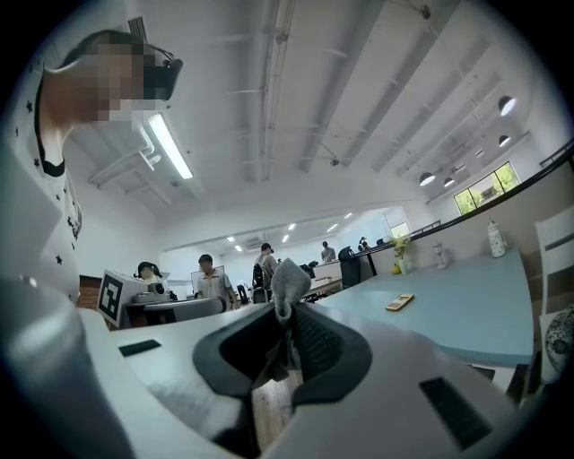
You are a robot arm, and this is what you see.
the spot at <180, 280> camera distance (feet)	10.3
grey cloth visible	Yes
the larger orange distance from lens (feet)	Not in the image
